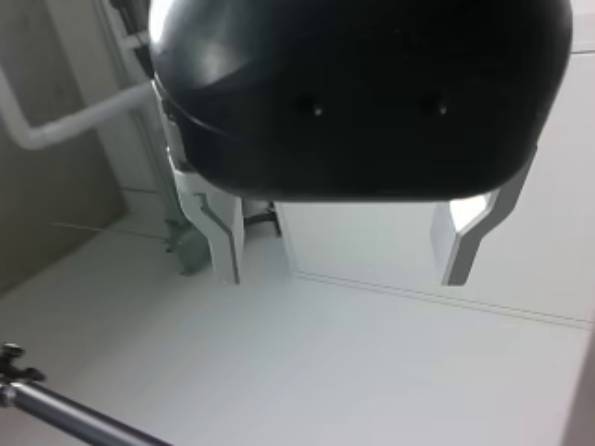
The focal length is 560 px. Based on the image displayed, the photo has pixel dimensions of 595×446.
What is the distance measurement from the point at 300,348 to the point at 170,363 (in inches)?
15.30

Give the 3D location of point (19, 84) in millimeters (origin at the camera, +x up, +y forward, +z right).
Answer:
(534, 2204, -1072)

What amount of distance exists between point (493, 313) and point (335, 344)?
442mm

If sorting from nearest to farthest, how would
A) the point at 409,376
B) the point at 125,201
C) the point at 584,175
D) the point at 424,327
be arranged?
the point at 584,175 → the point at 409,376 → the point at 424,327 → the point at 125,201

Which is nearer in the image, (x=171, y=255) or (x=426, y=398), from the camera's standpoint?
(x=426, y=398)

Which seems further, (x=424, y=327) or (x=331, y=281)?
(x=331, y=281)

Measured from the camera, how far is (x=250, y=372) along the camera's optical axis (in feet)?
5.045

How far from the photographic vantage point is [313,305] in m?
1.745

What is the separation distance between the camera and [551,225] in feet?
4.394

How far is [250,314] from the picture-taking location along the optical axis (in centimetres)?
176.9

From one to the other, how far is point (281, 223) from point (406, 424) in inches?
30.37

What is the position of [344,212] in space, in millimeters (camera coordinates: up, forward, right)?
(30, 1645, 138)

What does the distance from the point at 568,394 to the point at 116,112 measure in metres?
1.362

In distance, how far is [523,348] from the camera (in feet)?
4.618

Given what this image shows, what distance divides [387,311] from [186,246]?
774 millimetres

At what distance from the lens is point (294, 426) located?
1.342 m

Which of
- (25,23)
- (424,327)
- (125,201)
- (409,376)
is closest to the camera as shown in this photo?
(409,376)

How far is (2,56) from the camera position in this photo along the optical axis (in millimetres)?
2142

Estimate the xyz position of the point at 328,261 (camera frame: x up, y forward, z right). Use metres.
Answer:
(-0.121, 1.788, 0.097)

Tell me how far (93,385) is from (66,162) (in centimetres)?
111.1

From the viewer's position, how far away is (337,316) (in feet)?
5.479

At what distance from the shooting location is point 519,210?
1.365m

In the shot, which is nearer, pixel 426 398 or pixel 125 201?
pixel 426 398
